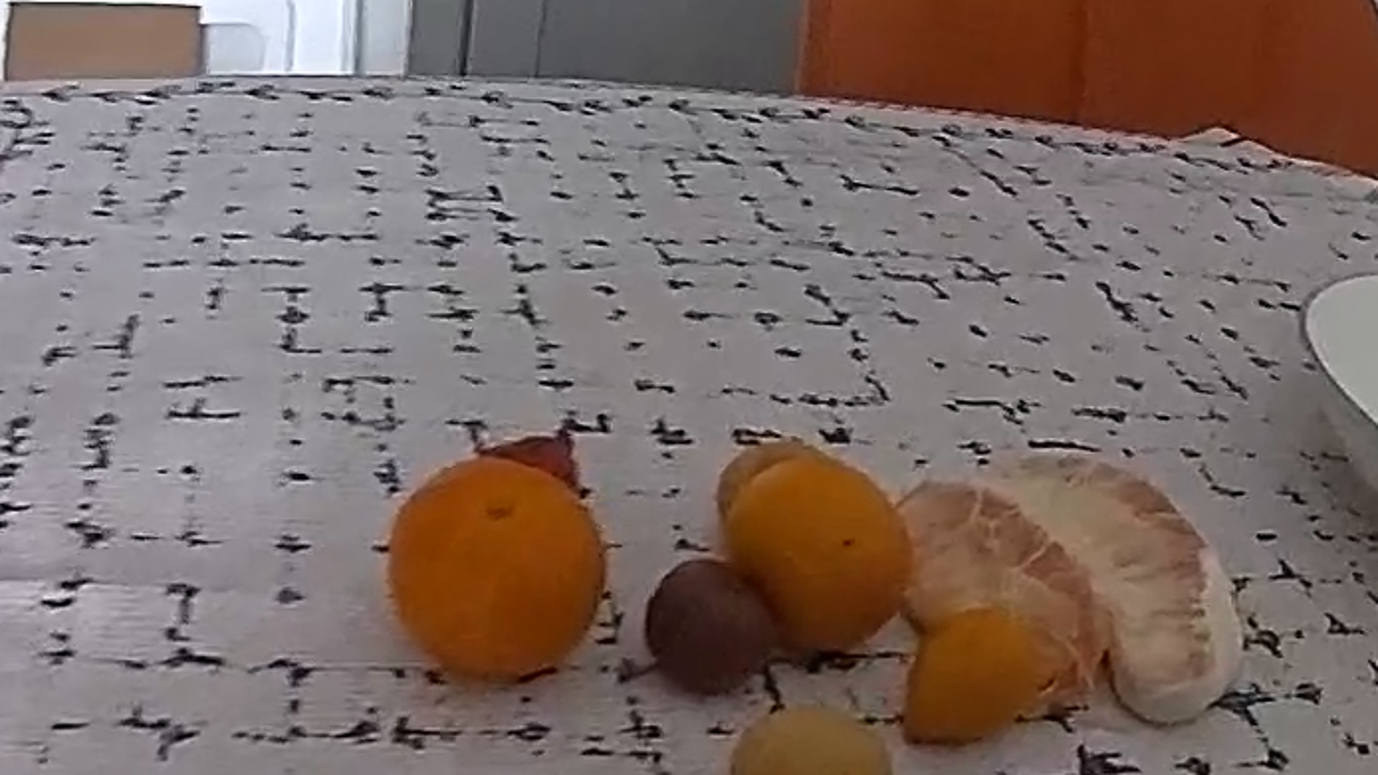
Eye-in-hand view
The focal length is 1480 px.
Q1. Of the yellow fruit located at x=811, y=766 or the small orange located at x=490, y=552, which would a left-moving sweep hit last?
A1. the small orange

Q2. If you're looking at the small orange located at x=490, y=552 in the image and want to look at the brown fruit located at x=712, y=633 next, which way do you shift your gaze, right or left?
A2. right

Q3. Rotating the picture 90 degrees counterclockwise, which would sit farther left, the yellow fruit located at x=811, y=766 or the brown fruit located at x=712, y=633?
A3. the brown fruit

